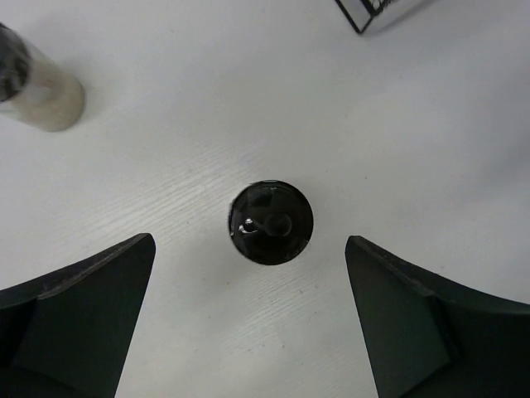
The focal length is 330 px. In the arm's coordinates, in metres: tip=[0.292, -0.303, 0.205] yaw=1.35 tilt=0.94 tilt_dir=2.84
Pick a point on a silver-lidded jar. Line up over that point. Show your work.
Silver-lidded jar: at (41, 95)
Where the gripper would land: (236, 229)
Gap right in the image ≈ -0.162 m
Gap up in the image ≈ 0.111 m
Image right, in the arm's axes = (cos(yaw), sin(yaw)) = (cos(1.35), sin(1.35)) = (0.219, 0.976)
Image up, in the arm's axes = (-sin(yaw), cos(yaw)) = (-0.976, 0.219)
Move = gap right * image right + gap up * image up = -0.162 * (0.219, 0.976) + 0.111 * (-0.976, 0.219) = (-0.144, -0.134) m
Goal = tip + move = (0.292, -0.303) + (-0.144, -0.134) = (0.148, -0.437) m
Length of the move = sqrt((-0.144)^2 + (-0.134)^2) = 0.197 m
Lined up before the move (within 0.02 m)? 0.197 >= 0.02, so no
